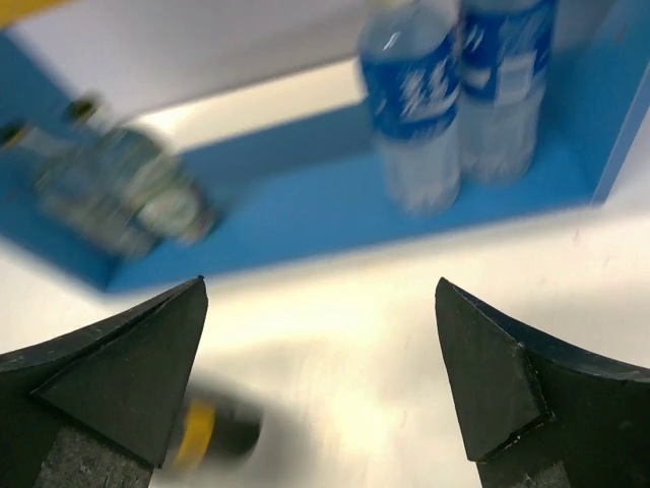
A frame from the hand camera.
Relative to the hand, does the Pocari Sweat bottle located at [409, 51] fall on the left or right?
right
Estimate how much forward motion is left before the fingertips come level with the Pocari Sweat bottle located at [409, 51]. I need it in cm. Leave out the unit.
15.7
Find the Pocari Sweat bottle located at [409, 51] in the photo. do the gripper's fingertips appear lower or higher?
lower
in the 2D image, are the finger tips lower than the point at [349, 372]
no
